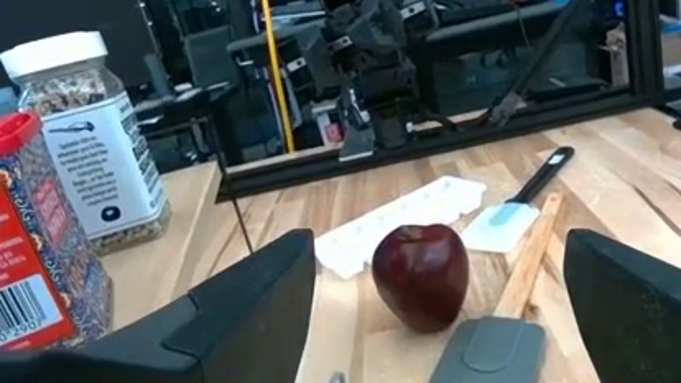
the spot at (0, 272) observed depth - 18.6 centimetres
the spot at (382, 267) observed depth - 39.2 centimetres
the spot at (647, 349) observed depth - 7.5 centimetres
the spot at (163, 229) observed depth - 30.7 centimetres
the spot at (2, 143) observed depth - 17.6 centimetres
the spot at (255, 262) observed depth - 9.0 centimetres
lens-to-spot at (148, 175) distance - 30.1 centimetres
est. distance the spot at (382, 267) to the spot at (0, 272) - 25.3 centimetres
